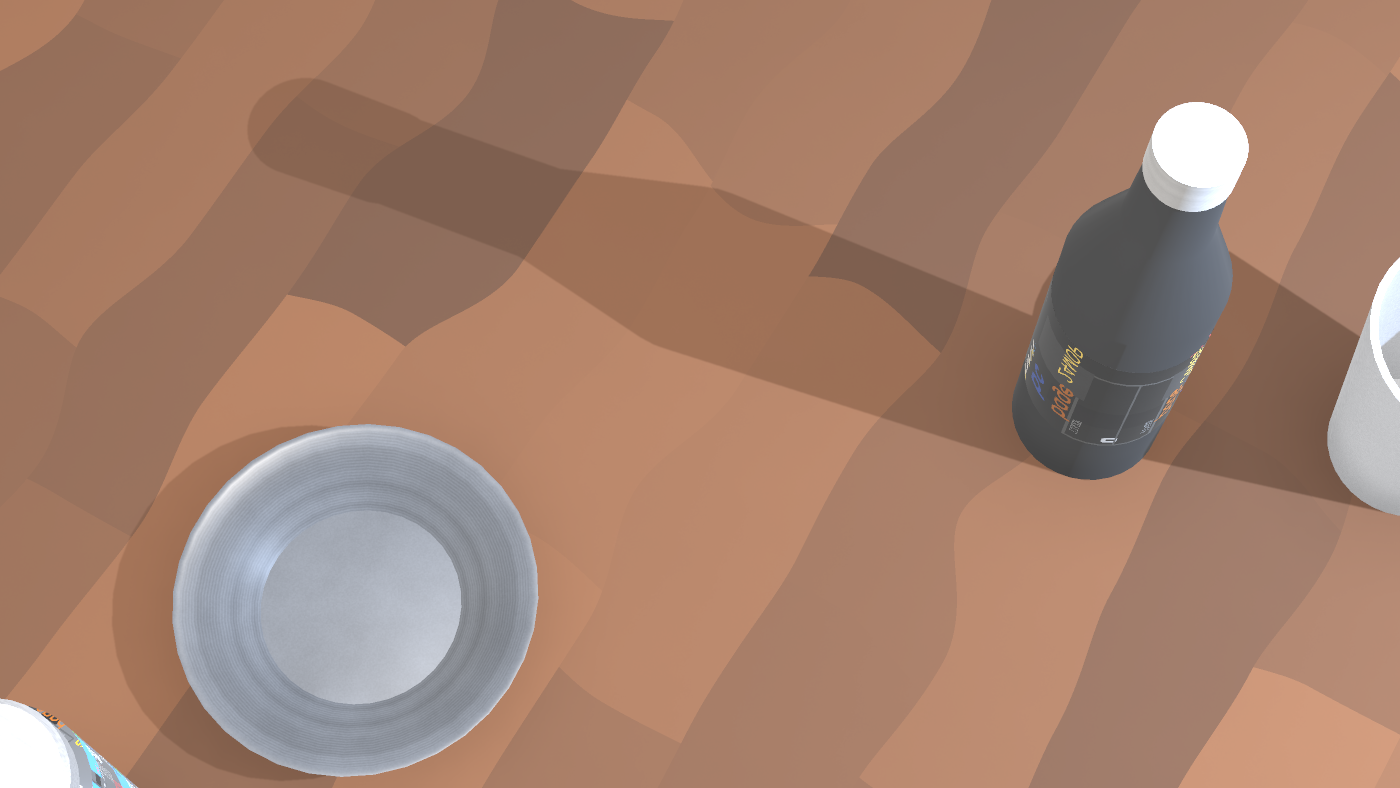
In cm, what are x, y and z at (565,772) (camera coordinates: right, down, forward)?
(-5.2, 14.5, 86.7)

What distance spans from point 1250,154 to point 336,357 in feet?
1.294

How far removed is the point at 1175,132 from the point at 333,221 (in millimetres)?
390

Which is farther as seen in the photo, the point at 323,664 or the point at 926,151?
the point at 926,151

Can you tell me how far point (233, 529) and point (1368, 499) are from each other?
449 mm

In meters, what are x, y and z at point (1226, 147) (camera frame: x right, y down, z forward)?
(0.164, -0.077, 0.705)

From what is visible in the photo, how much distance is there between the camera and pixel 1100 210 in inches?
30.59

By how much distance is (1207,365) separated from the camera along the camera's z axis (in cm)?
92.7

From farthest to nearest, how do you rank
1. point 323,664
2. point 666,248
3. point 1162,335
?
point 666,248 → point 323,664 → point 1162,335

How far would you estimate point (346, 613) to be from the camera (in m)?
0.886

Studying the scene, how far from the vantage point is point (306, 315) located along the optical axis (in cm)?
93.7

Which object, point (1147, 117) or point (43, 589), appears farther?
point (1147, 117)

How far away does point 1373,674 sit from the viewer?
880 mm

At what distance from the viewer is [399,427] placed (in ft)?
2.949

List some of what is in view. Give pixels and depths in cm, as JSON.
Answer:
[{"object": "plate", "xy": [355, 600], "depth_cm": 88.8}]

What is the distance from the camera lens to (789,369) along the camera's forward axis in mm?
927

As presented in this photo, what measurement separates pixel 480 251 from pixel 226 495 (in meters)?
0.149

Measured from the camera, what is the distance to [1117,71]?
97.7cm
